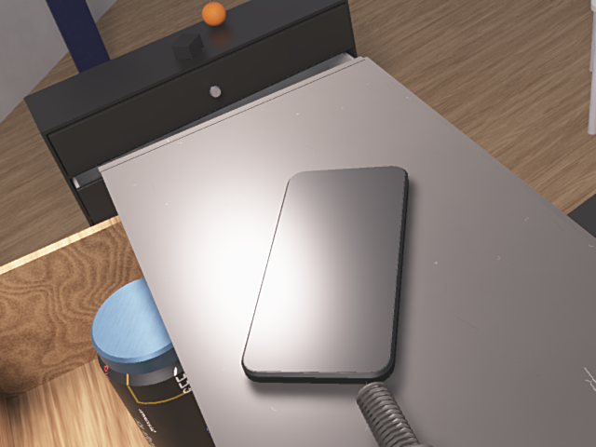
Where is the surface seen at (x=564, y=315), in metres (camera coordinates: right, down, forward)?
(0.128, 0.044, 0.350)

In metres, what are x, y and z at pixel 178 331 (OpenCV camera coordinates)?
(-0.065, 0.059, 0.393)

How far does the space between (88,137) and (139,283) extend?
1407 mm

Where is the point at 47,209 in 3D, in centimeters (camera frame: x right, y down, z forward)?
(-93.8, -5.4, 271.7)

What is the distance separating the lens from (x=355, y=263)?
392 millimetres

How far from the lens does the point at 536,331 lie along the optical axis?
1.136ft

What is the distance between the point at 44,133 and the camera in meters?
1.729

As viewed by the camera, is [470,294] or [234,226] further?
[234,226]

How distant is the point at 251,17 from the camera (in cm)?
195.2

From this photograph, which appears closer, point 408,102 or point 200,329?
point 200,329

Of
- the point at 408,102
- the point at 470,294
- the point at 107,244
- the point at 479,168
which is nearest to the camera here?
the point at 470,294

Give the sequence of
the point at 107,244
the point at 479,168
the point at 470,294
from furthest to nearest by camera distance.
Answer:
the point at 107,244 → the point at 479,168 → the point at 470,294

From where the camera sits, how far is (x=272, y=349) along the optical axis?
0.360 metres

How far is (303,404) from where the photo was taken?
34.2cm

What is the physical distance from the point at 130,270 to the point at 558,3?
9.659 feet

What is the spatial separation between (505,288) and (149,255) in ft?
0.690

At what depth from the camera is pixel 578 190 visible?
2.216 metres

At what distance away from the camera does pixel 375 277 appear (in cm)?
38.1

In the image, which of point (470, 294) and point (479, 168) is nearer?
point (470, 294)

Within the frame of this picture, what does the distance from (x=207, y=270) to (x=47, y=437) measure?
0.232 meters

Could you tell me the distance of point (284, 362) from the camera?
35.2 centimetres

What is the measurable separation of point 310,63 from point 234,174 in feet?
5.022

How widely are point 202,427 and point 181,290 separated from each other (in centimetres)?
9.8
